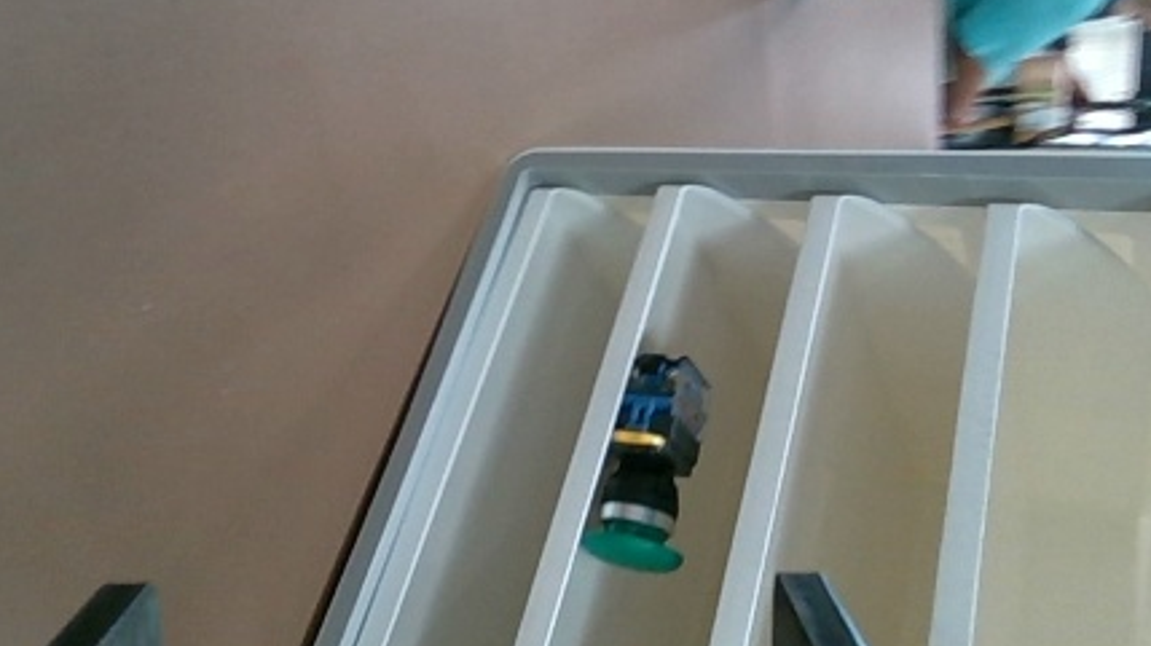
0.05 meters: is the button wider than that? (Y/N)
N
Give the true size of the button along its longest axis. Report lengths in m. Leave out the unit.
0.080
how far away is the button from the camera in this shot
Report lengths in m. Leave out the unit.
0.390
